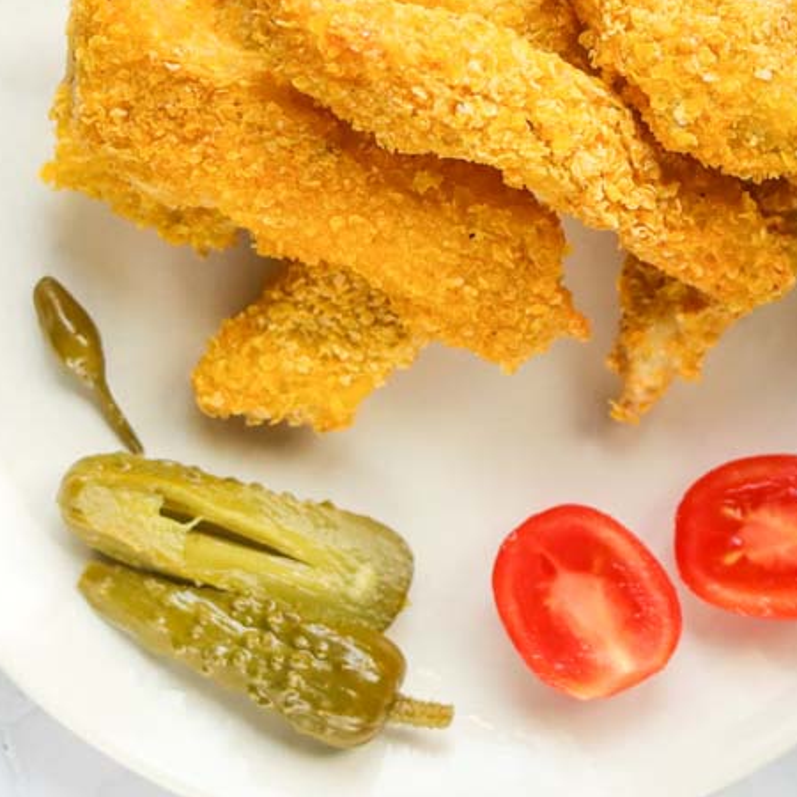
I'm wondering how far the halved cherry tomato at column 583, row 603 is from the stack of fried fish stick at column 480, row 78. around 114 millimetres
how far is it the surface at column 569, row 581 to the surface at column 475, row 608 around 24 millimetres
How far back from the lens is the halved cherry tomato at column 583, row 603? around 559 millimetres
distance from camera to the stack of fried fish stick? around 519 millimetres
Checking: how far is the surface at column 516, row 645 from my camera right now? around 562 millimetres
